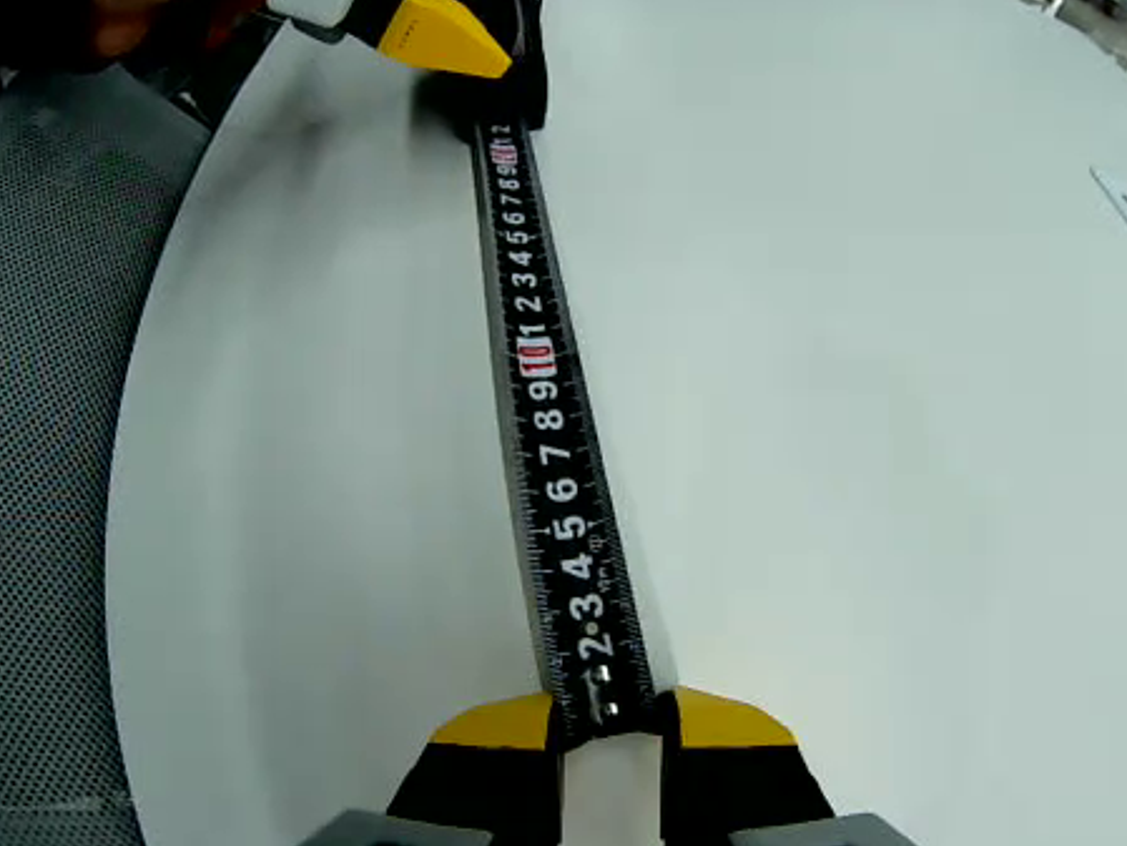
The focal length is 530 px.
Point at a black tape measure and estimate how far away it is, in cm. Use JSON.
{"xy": [583, 601], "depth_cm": 11.5}
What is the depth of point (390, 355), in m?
0.164
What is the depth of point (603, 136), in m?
0.200
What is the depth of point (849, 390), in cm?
15.9
